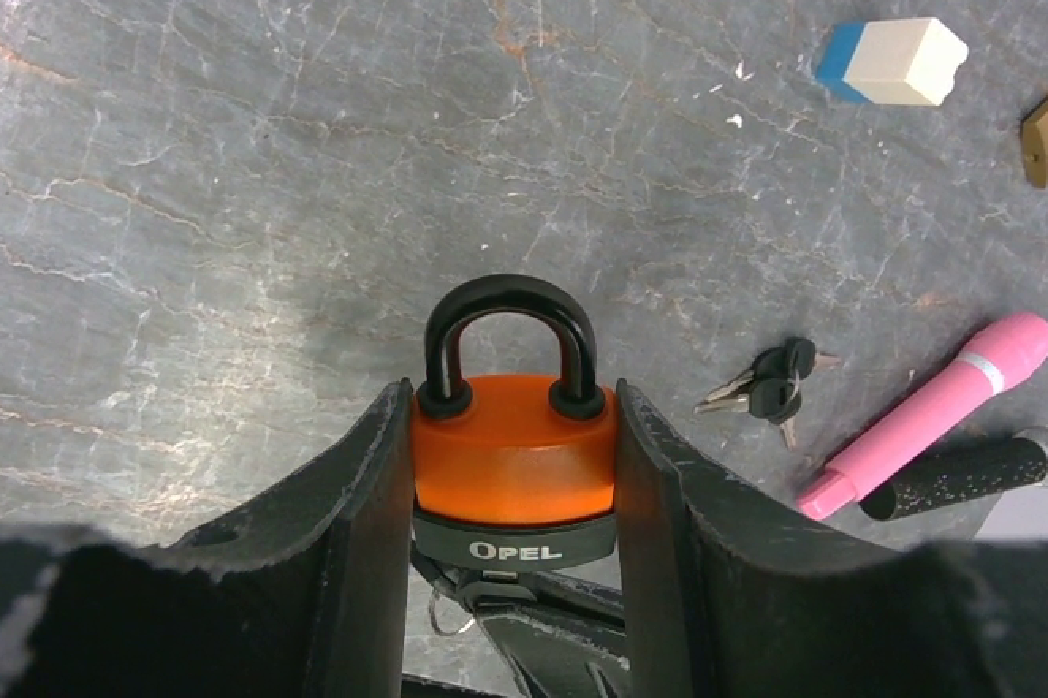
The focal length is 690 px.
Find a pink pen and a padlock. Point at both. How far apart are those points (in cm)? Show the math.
Pink pen: pixel (1009, 349), depth ≈ 49.1 cm
Padlock: pixel (510, 432), depth ≈ 13.7 cm
Offset in the image plane ≈ 35.0 cm
Depth offset = 49.1 - 13.7 = 35.4 cm
Straight-line distance = √(offset in the image plane² + depth offset²) = √(35.0² + 35.4²) = 49.8 cm
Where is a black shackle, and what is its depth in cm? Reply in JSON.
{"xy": [505, 293], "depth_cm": 13.6}
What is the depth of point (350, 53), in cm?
26.9
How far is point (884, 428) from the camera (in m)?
0.48
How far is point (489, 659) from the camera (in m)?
0.40
